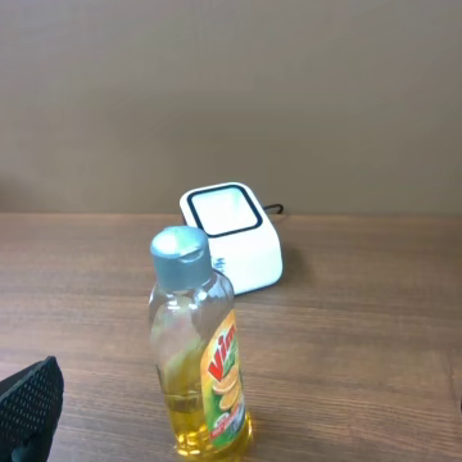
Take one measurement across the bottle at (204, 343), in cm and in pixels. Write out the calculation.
Physical span ~ 4.8 cm
Edges: (153, 351), (236, 339)
Span in pixels = sqrt((236 - 153)**2 + (351 - 339)**2) = 84 px
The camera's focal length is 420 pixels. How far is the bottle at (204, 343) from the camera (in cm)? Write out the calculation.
Depth = focal length * physical span / span in pixels = 420 * 4.8 / 84 = 24.0 cm
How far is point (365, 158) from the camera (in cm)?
57.9
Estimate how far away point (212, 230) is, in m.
0.456
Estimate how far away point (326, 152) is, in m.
0.585
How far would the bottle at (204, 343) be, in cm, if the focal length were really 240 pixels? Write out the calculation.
Depth = focal length * physical span / span in pixels = 240 * 4.8 / 84 = 13.7 cm
